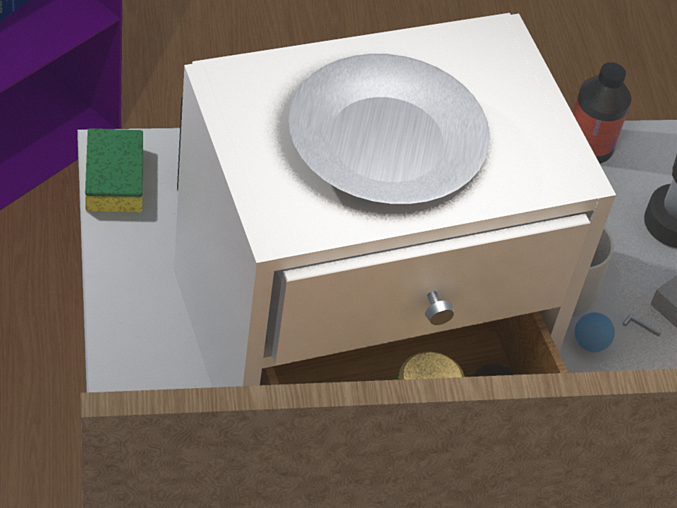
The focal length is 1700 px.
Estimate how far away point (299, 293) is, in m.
1.54
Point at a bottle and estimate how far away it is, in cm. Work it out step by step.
Location: (603, 109)
Edges: (575, 102), (625, 118)
Apparent size = sqrt((625 - 575)**2 + (118 - 102)**2) = 52 px
Actual size ~ 6.2 cm
Distance from the camera = focal length * actual size / apparent size = 1700 * 6.2 / 52 = 202.7 cm
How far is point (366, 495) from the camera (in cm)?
129.4
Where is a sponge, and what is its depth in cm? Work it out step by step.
Location: (114, 170)
Edges: (86, 169), (142, 170)
Apparent size = sqrt((142 - 86)**2 + (170 - 169)**2) = 56 px
Actual size ~ 6.3 cm
Distance from the camera = focal length * actual size / apparent size = 1700 * 6.3 / 56 = 191.2 cm
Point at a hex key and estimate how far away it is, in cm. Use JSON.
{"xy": [640, 324], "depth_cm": 191.9}
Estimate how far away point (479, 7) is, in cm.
356.3
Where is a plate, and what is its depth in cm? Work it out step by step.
Location: (389, 128)
Edges: (289, 114), (488, 142)
Apparent size = sqrt((488 - 289)**2 + (142 - 114)**2) = 201 px
Actual size ~ 18.9 cm
Distance from the camera = focal length * actual size / apparent size = 1700 * 18.9 / 201 = 159.9 cm
